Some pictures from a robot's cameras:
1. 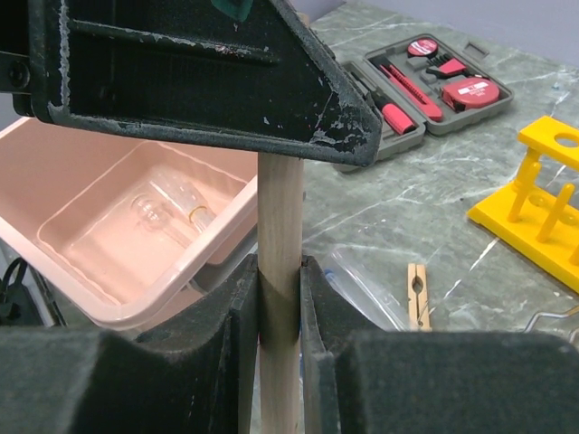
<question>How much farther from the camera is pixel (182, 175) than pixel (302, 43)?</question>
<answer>419 mm</answer>
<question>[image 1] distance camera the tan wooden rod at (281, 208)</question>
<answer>121 mm</answer>
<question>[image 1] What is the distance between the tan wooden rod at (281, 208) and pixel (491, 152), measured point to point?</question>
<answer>429 mm</answer>
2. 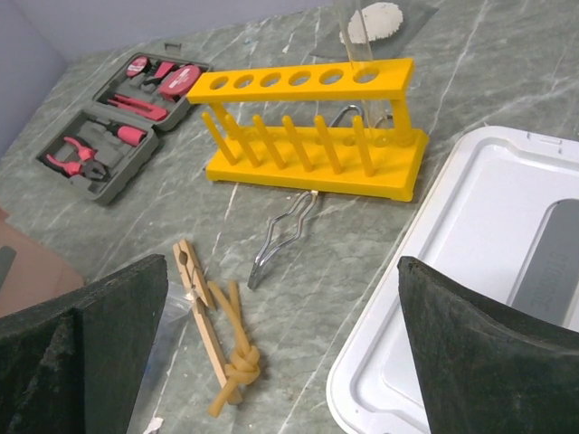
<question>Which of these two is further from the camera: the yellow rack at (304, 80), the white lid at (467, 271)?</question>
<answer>the yellow rack</answer>
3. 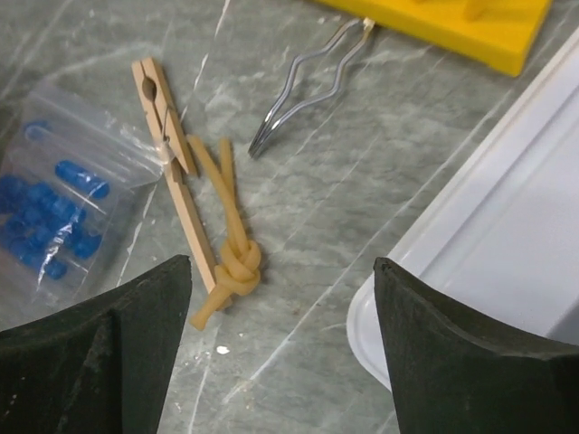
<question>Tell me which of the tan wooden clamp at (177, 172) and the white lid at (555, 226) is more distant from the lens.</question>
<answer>the tan wooden clamp</answer>
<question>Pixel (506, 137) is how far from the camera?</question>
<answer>220 mm</answer>
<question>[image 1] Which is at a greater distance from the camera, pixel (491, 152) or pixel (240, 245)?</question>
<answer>pixel (491, 152)</answer>
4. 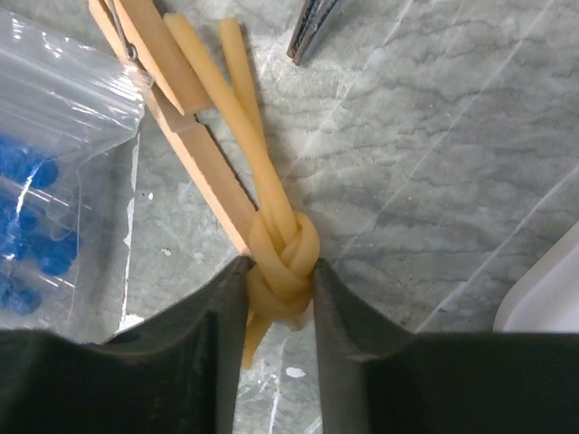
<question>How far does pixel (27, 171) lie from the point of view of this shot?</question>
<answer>135 mm</answer>
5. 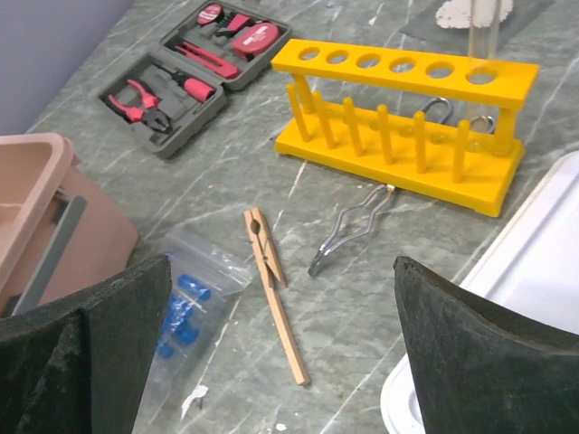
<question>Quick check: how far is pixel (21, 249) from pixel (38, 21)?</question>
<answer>552 mm</answer>
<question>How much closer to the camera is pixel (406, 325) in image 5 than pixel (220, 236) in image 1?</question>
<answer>140 mm</answer>
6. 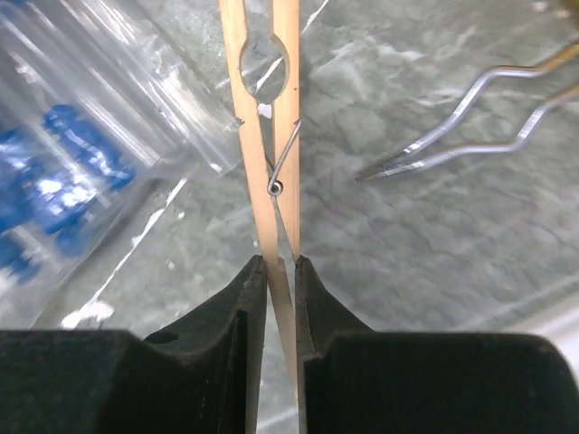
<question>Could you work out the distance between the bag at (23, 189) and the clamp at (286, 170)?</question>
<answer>96 mm</answer>
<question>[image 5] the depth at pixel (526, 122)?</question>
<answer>371 mm</answer>
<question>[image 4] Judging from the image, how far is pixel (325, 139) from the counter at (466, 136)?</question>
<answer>47 mm</answer>
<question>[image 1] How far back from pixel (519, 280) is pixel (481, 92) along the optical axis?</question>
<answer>131 mm</answer>
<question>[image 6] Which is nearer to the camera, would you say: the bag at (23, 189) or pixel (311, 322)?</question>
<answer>pixel (311, 322)</answer>
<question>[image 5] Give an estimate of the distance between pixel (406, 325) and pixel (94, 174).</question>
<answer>515 mm</answer>
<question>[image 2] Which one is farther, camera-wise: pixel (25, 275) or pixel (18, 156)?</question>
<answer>pixel (18, 156)</answer>
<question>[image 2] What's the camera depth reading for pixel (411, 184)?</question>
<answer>346 mm</answer>
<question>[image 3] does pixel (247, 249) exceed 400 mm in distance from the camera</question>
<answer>no</answer>
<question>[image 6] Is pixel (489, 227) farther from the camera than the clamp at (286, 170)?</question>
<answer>yes</answer>
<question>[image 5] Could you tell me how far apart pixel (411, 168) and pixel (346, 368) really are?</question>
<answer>183 mm</answer>
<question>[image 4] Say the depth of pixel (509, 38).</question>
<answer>116 mm</answer>
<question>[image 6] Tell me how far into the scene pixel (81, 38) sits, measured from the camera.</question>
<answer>143 mm</answer>
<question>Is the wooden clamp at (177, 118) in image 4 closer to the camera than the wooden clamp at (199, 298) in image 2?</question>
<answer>yes</answer>
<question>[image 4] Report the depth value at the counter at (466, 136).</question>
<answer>127 mm</answer>
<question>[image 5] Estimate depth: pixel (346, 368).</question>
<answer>313 mm</answer>
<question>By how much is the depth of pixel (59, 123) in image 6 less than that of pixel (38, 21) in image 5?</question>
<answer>520 mm</answer>
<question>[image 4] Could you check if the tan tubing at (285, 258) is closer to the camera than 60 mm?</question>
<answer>no</answer>
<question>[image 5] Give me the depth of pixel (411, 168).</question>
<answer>357 mm</answer>
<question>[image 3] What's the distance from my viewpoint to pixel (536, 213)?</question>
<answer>215 mm</answer>
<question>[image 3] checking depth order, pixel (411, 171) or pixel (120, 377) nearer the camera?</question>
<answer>pixel (120, 377)</answer>
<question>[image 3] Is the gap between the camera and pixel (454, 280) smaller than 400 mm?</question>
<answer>yes</answer>
